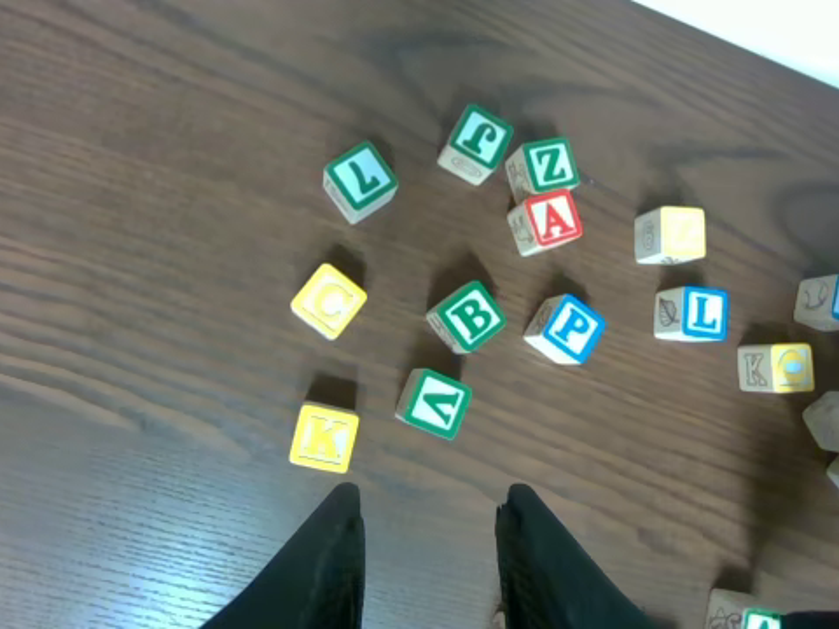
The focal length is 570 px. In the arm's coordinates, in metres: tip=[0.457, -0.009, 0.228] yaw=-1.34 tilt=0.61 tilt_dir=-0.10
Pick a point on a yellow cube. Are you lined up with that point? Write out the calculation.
Yellow cube: at (327, 303)
Where the gripper would land, going straight down: (336, 423)
Gap right in the picture ≈ -0.006 m
Gap up in the picture ≈ 0.062 m
Picture right, in the arm's axes = (cos(yaw), sin(yaw)) = (cos(-1.34), sin(-1.34)) = (0.229, -0.973)
Picture up, in the arm's axes = (-sin(yaw), cos(yaw)) = (0.973, 0.229)
Move = gap right × picture right + gap up × picture up = -0.006 × (0.229, -0.973) + 0.062 × (0.973, 0.229) = (0.059, 0.020) m
Goal = tip + move = (0.457, -0.009) + (0.059, 0.020) = (0.516, 0.011) m
Distance to move = √(0.059² + 0.020²) = 0.062 m
Lined up (within 0.02 m)? 0.062 ≥ 0.02, so no
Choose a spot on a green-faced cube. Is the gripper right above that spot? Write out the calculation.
Green-faced cube: at (359, 177)
Where the gripper would land, going straight down: (336, 423)
Gap right in the picture ≈ 0.008 m
Gap up in the picture ≈ 0.131 m
Picture right, in the arm's axes = (cos(yaw), sin(yaw)) = (cos(-1.34), sin(-1.34)) = (0.229, -0.973)
Picture up, in the arm's axes = (-sin(yaw), cos(yaw)) = (0.973, 0.229)
Move = gap right × picture right + gap up × picture up = 0.008 × (0.229, -0.973) + 0.131 × (0.973, 0.229) = (0.129, 0.022) m
Goal = tip + move = (0.457, -0.009) + (0.129, 0.022) = (0.586, 0.013) m
Distance to move = √(0.129² + 0.022²) = 0.131 m
Lined up (within 0.02 m)? 0.131 ≥ 0.02, so no
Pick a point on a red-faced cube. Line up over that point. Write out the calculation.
Red-faced cube: at (546, 221)
Where the gripper would land, going straight down: (336, 423)
Gap right in the picture ≈ 0.115 m
Gap up in the picture ≈ 0.115 m
Picture right, in the arm's axes = (cos(yaw), sin(yaw)) = (cos(-1.34), sin(-1.34)) = (0.229, -0.973)
Picture up, in the arm's axes = (-sin(yaw), cos(yaw)) = (0.973, 0.229)
Move = gap right × picture right + gap up × picture up = 0.115 × (0.229, -0.973) + 0.115 × (0.973, 0.229) = (0.138, -0.086) m
Goal = tip + move = (0.457, -0.009) + (0.138, -0.086) = (0.595, -0.095) m
Distance to move = √(0.138² + (-0.086)²) = 0.163 m
Lined up already (within 0.02 m)? 0.163 ≥ 0.02, so no
